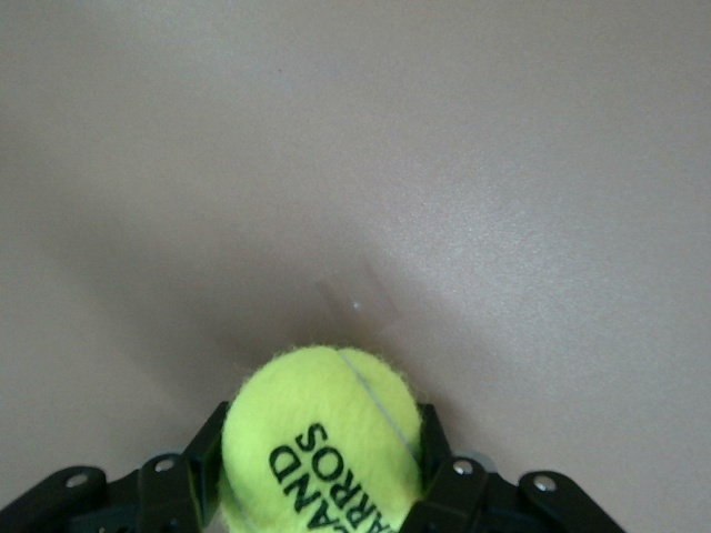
Camera distance of the point at x=444, y=31? Use a full sentence. -> The distance from the camera to the point at x=444, y=31 is 178 mm.
From where the camera is, is the point at x=637, y=174 the more distant one compared to the point at x=306, y=353? -> Yes.
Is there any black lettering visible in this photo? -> Yes, there is.
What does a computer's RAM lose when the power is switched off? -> The data stored in it
Of the two, the ball at x=322, y=433 and the point at x=630, y=214, which is closest to the camera? Use a full sentence. -> Looking at the ball at x=322, y=433 and the point at x=630, y=214, the camera sits closer to the ball at x=322, y=433.
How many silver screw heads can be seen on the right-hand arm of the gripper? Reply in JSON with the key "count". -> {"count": 2}
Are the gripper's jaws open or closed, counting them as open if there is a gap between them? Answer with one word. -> Open
